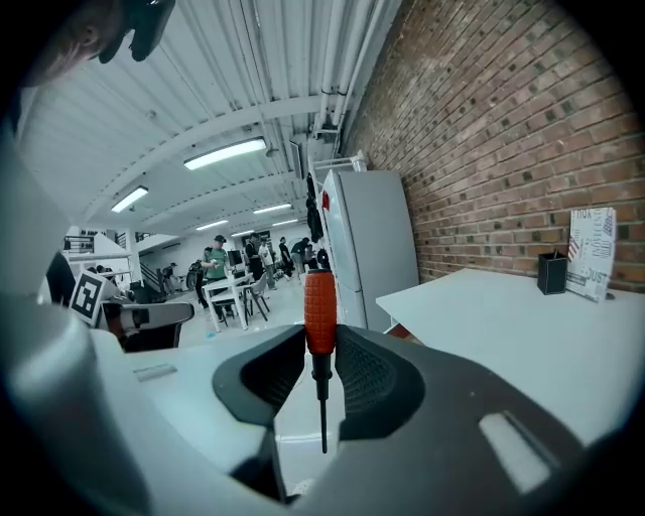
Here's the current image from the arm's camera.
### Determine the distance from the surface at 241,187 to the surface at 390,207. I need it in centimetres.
372.8 cm

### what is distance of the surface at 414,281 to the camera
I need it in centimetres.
110.4 cm

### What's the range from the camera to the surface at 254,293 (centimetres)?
236.2 cm

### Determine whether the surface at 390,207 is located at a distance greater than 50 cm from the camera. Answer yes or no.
Yes

